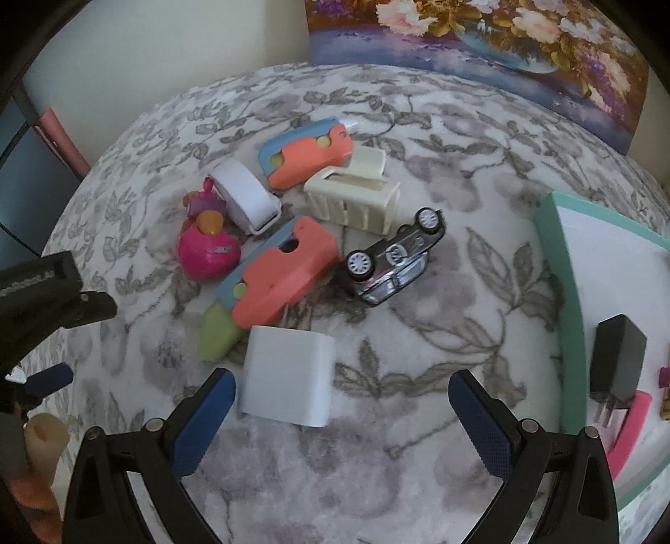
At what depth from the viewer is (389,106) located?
214mm

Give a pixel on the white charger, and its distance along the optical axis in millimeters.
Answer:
[289, 377], 105 millimeters

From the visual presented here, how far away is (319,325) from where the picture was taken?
0.454 feet

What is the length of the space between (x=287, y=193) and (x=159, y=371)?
0.514 ft

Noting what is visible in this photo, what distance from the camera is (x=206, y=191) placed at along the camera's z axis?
151 millimetres

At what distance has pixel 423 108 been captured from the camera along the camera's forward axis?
209mm

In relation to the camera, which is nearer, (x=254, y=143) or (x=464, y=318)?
(x=464, y=318)

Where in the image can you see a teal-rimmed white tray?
(565, 268)

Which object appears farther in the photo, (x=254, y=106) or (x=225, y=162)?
(x=254, y=106)

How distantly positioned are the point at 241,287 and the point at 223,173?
7.3 cm

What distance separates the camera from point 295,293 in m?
0.13

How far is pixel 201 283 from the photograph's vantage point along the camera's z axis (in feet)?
0.52

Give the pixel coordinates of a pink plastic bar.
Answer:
(628,431)

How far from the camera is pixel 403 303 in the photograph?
5.42 inches

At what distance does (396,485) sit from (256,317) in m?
0.11

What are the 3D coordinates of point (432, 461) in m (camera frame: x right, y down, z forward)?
(0.047, 0.084, 0.105)

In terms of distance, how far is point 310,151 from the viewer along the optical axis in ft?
0.54

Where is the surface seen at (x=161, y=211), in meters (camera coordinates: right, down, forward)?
(-0.170, -0.080, 0.195)

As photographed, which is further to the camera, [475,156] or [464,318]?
[475,156]

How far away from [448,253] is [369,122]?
15.5 centimetres
